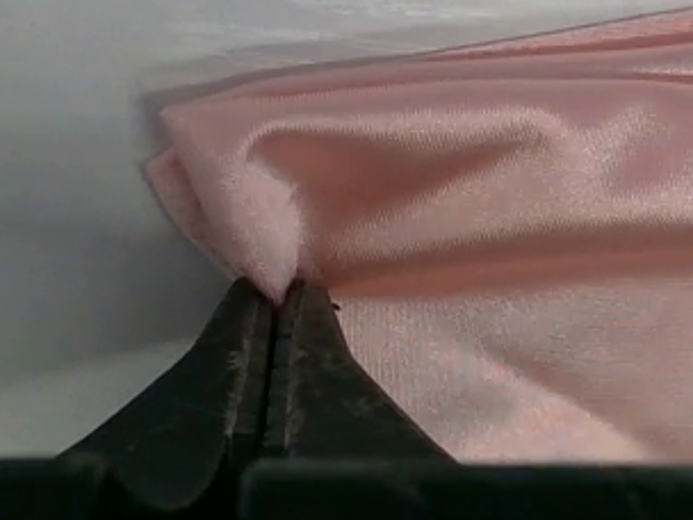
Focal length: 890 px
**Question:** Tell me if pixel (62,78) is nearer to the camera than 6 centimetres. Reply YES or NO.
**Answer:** NO

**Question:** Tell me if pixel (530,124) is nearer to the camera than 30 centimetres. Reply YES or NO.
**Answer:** YES

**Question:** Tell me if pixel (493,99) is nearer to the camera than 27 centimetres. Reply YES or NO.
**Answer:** YES

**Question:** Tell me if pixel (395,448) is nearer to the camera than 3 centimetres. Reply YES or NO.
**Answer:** NO

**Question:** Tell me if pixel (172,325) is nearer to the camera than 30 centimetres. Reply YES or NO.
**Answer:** YES

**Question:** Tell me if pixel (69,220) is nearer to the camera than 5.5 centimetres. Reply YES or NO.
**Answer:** NO

